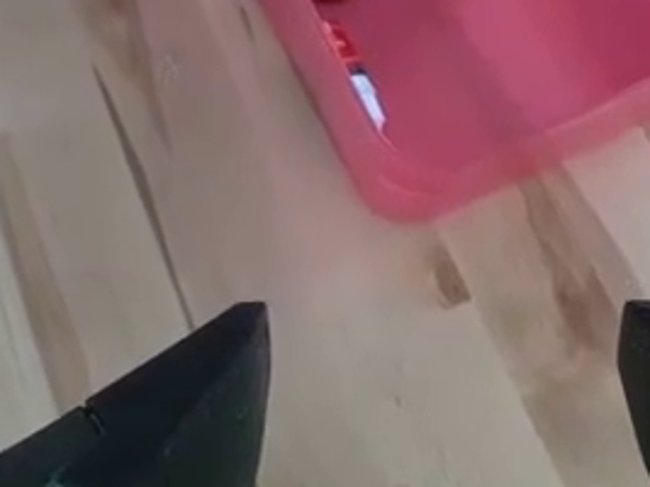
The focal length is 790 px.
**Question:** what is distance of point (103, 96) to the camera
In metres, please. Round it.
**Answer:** about 0.28 m

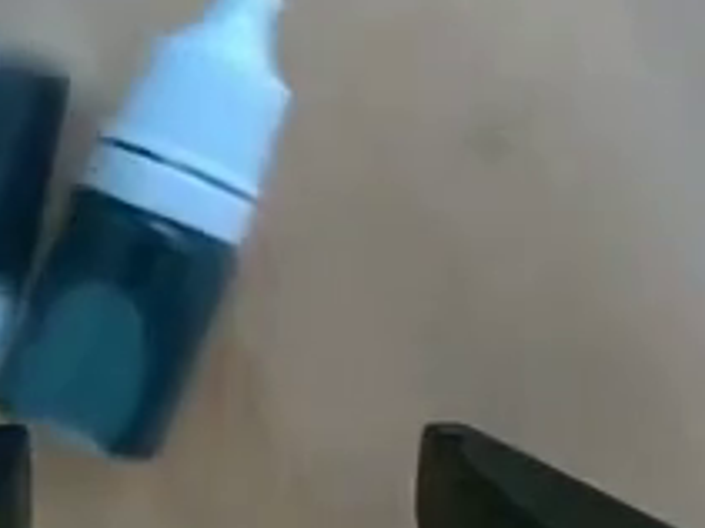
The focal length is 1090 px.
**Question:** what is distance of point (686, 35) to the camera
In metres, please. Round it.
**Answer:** about 0.12 m

